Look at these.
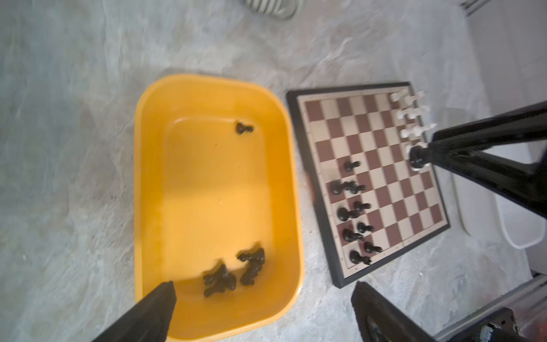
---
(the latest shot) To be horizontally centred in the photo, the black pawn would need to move left.
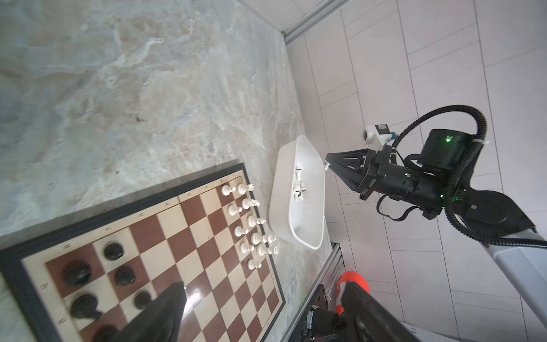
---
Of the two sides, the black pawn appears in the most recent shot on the left.
